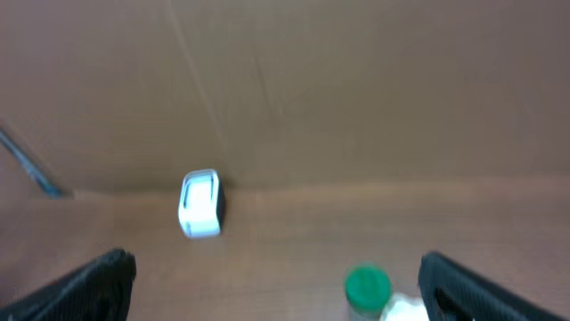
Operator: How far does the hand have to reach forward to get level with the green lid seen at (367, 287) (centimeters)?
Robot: 22.6 cm along the approach axis.
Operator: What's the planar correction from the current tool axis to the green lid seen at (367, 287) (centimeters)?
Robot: It's 11.9 cm to the right and 26.5 cm down.
